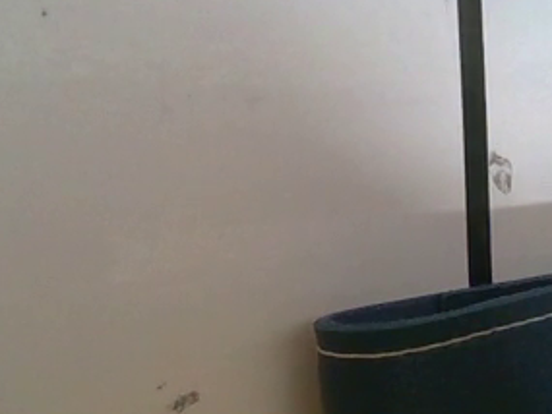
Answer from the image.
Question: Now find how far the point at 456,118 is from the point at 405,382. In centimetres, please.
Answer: 3.8 cm

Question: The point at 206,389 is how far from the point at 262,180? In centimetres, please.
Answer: 2.5 cm

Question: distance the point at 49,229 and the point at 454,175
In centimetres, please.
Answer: 5.1 cm

